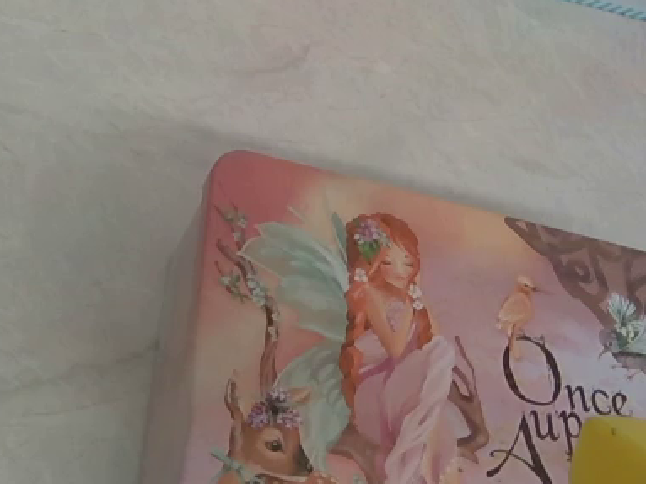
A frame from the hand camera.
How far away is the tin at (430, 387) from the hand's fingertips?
approx 162 mm
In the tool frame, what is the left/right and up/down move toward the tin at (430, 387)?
70 mm right, 91 mm down
